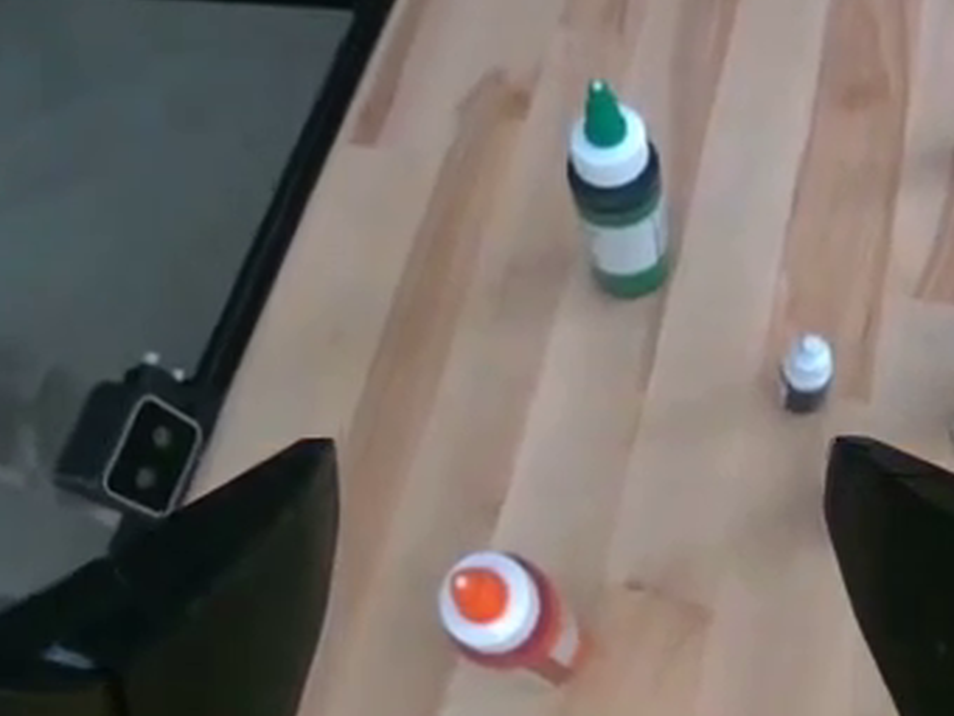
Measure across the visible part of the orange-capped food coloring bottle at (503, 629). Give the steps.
Real span ≈ 3.1 cm
Edges: (472, 661), (548, 585)
Span in the image = √((548 - 472)² + (661 - 585)²) = 107 px
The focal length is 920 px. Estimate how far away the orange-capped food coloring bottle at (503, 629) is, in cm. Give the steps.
Depth = focal length · real span / span in the image = 920 · 3.1 / 107 = 26.7 cm
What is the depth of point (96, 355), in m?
1.500
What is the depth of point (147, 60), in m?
1.782
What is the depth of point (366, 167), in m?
0.463
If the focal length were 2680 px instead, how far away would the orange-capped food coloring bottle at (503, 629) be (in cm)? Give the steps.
Depth = focal length · real span / span in the image = 2680 · 3.1 / 107 = 77.6 cm
